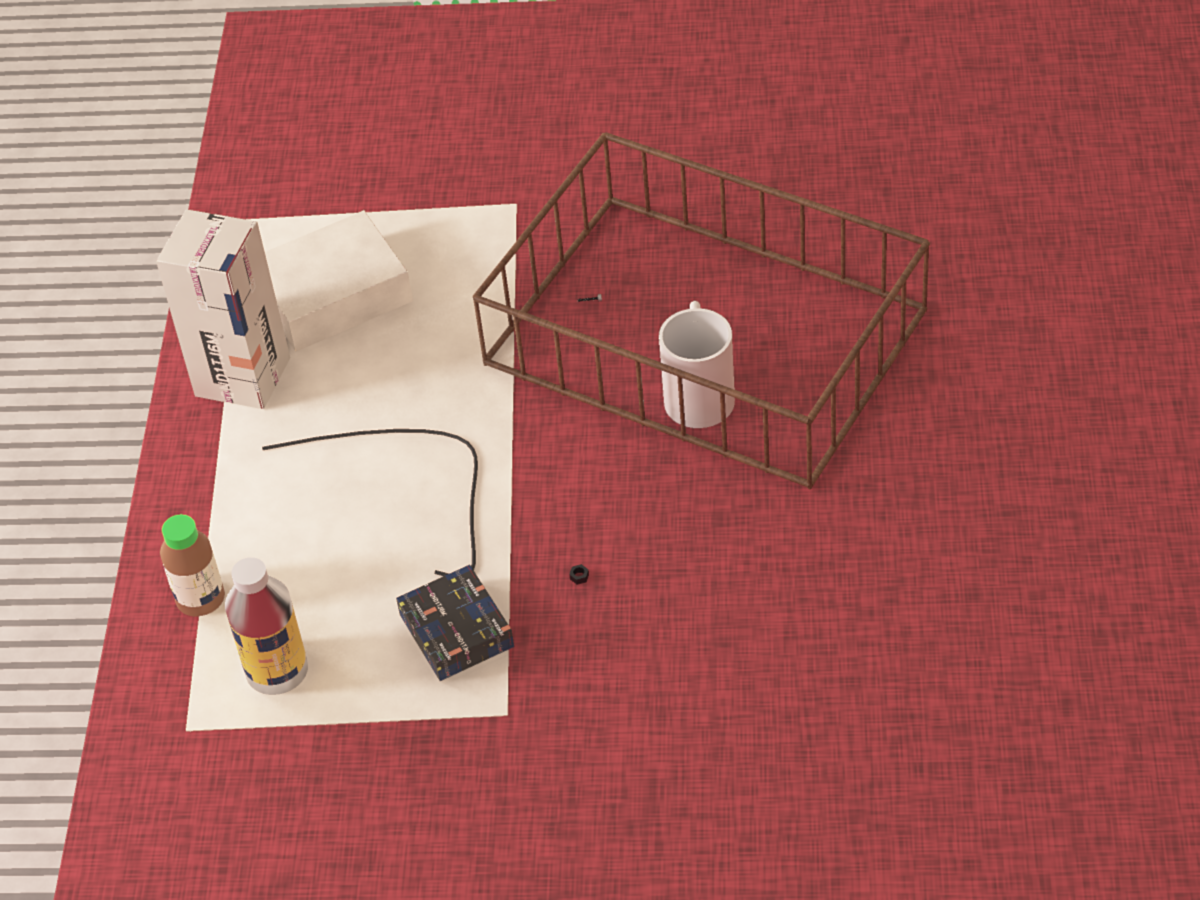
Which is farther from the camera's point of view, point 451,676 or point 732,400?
point 732,400

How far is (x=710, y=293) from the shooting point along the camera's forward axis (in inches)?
101.35

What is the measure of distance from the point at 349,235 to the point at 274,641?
0.538 metres

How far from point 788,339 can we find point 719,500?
0.216 metres

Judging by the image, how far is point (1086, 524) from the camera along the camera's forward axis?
234.8 cm

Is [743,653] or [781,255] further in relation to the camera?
[781,255]

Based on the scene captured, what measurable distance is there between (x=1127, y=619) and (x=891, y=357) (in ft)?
1.224

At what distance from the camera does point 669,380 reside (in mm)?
2423

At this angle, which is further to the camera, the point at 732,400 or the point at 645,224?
the point at 645,224

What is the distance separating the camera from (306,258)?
2.583 metres

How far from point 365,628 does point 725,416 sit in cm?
39.1

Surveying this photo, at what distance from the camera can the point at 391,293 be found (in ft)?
8.435

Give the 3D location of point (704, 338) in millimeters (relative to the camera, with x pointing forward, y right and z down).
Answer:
(2454, 101, -108)

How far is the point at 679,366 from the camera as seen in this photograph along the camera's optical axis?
7.858 ft

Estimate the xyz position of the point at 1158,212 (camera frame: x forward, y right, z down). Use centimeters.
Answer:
(260.4, 57.3, -24.4)

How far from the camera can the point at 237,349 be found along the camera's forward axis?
2.450m

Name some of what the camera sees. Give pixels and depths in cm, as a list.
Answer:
- bottle (265, 629): 221.3 cm

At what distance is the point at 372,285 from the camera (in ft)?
8.371
